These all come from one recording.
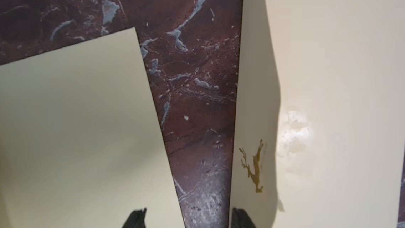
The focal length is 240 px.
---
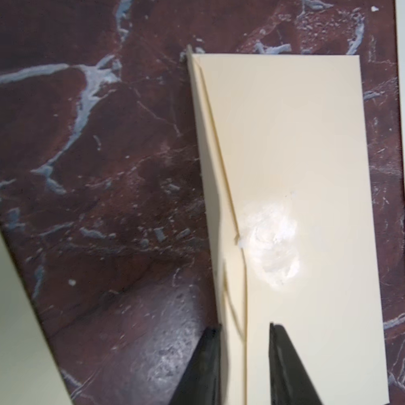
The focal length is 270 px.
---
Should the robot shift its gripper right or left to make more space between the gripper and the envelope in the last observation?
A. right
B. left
B
